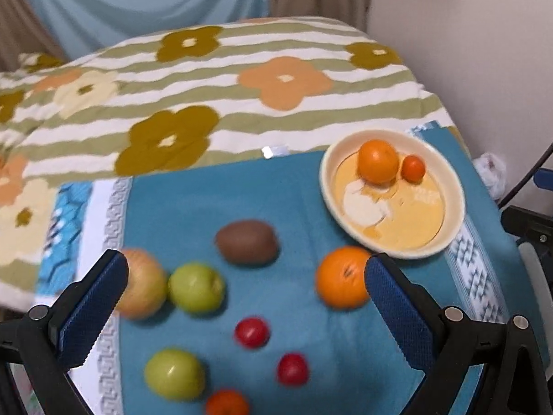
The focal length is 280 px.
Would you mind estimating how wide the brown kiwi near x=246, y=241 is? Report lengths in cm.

I'd put it at 6.8 centimeters.

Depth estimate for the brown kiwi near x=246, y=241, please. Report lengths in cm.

Approximately 27.7 centimeters.

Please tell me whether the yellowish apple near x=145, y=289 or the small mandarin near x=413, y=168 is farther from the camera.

The small mandarin is more distant.

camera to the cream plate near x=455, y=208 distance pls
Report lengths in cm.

Depth: 28.6 centimeters.

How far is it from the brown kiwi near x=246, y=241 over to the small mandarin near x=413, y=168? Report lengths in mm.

Roughly 237 millimeters.

